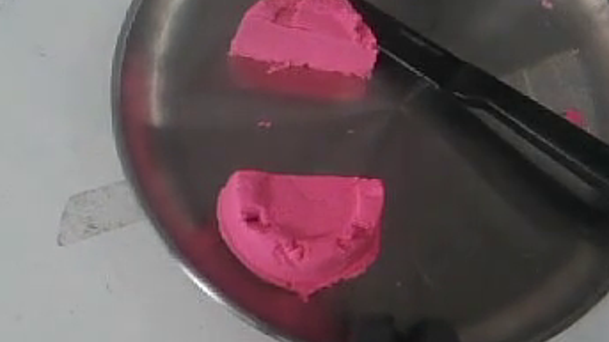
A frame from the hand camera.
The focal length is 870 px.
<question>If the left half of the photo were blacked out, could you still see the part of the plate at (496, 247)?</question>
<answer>yes</answer>
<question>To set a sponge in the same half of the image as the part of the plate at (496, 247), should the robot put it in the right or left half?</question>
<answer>right</answer>
